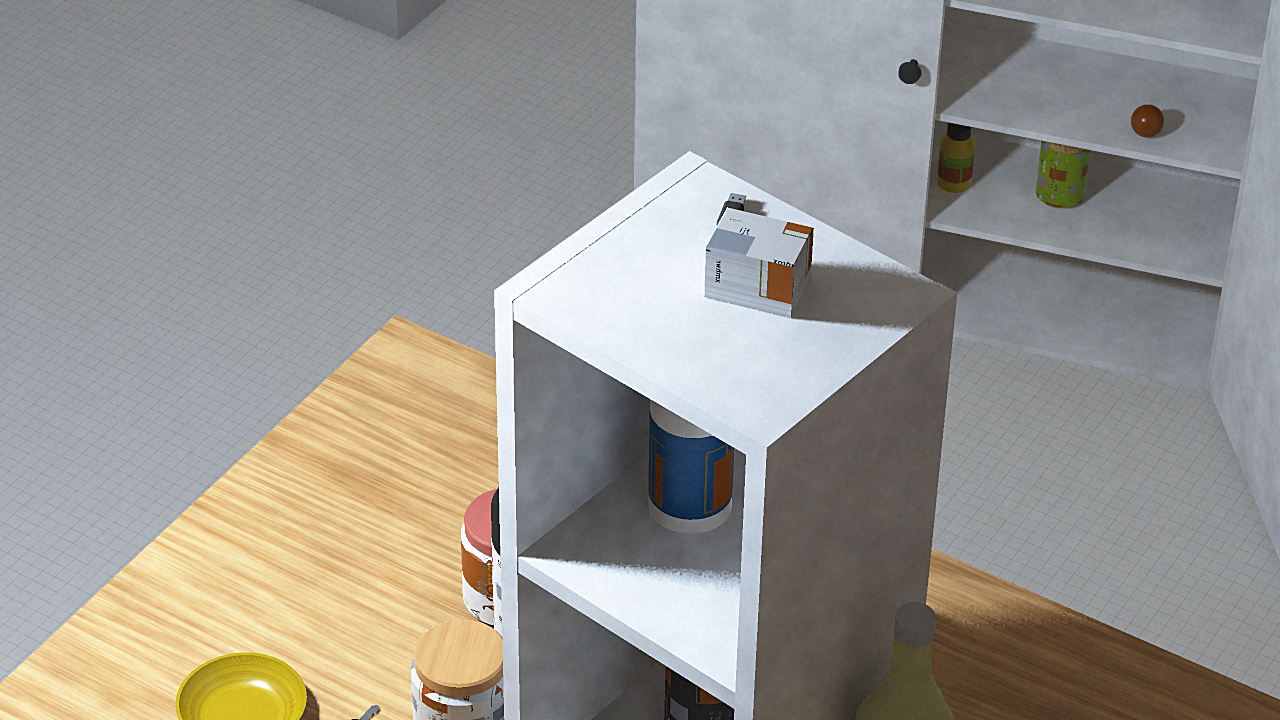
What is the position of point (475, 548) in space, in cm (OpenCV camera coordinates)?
(-13.9, 15.9, 271.9)

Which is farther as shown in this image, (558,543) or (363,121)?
(363,121)

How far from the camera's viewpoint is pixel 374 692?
2.71 metres

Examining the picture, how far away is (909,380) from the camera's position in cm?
229.7

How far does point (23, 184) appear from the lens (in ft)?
14.16

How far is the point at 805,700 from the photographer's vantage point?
7.892 feet

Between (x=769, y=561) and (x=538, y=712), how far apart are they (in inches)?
15.96

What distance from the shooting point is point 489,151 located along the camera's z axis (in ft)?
14.38

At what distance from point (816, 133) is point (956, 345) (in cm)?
35.2

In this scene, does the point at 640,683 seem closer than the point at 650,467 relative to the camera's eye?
No

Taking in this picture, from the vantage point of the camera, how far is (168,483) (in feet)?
12.74

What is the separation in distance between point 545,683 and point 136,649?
39.2 centimetres

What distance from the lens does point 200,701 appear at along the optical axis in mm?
2689

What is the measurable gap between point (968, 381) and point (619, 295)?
5.923 feet

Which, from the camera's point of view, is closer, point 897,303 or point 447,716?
point 897,303

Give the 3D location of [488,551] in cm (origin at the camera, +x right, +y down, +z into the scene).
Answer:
(-12.8, 16.1, 271.0)

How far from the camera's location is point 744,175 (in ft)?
13.19
